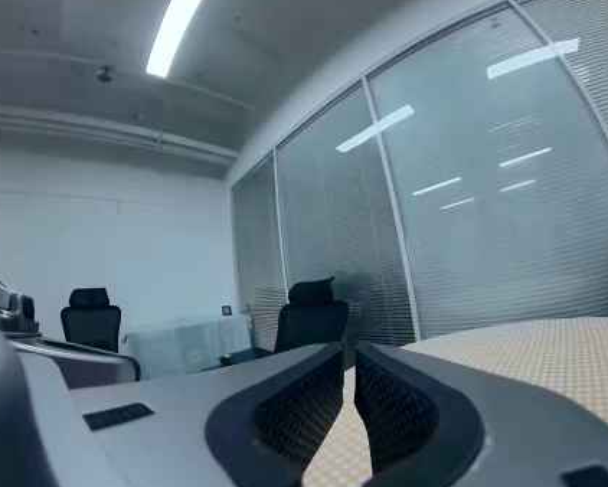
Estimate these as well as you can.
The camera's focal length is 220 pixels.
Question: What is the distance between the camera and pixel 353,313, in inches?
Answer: It's about 51.8 in away.

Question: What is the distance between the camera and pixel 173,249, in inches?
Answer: It's about 94.8 in away.

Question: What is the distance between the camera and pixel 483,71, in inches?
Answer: It's about 26.5 in away.

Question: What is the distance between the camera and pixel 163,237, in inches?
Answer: It's about 93.5 in away.

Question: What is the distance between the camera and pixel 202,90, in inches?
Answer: It's about 73.2 in away.

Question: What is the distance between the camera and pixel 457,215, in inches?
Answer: It's about 33.0 in away.

